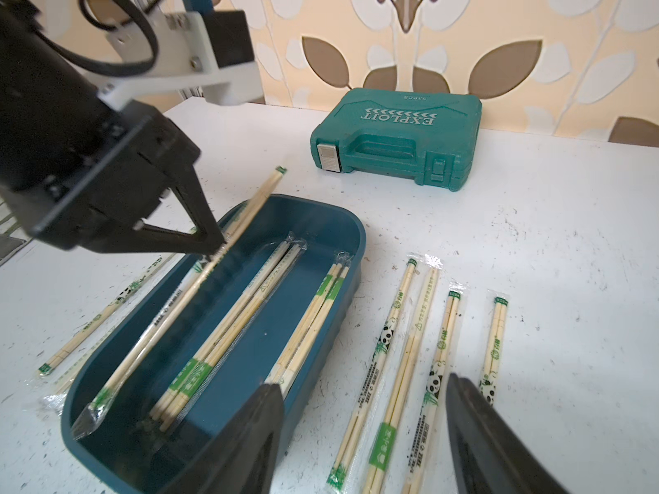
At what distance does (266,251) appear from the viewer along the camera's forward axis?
0.362 meters

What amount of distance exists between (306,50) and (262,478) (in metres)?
0.663

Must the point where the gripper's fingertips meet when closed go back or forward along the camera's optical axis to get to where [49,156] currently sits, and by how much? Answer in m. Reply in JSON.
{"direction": "forward", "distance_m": 0.031}

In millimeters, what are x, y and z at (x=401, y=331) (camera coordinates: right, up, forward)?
(73, -77, 268)

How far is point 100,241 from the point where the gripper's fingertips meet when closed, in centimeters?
13.2

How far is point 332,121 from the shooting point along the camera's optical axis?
45.7cm

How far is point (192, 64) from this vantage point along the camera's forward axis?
0.548 ft

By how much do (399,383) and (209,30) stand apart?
10.63 inches

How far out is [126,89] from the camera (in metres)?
0.142

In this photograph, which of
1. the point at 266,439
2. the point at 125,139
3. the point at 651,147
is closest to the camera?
the point at 266,439

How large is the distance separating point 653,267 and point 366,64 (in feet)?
1.726

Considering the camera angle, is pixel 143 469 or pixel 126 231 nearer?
pixel 126 231

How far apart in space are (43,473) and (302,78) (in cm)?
66.4

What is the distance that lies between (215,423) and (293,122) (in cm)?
52.5

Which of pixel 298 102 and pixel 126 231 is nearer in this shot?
pixel 126 231

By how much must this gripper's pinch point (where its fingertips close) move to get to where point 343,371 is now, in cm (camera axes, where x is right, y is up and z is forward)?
(0.4, -5.8, 16.1)

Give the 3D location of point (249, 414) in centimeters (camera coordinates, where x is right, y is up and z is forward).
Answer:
(-2.2, -4.5, 8.3)

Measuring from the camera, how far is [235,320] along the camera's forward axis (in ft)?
1.006

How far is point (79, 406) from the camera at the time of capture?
0.223 metres

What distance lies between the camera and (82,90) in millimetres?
129

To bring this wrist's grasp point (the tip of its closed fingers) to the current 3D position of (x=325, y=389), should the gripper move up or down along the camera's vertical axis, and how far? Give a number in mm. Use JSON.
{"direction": "down", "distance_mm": 68}

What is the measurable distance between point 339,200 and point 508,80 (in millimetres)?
347

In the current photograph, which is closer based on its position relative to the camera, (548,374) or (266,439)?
(266,439)

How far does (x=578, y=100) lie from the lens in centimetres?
39.8

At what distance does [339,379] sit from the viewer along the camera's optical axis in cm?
25.2

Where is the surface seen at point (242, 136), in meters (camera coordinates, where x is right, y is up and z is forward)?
(-0.176, 0.214, 0.594)

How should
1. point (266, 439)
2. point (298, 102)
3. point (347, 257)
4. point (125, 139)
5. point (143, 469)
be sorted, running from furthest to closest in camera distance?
point (298, 102) → point (347, 257) → point (143, 469) → point (125, 139) → point (266, 439)
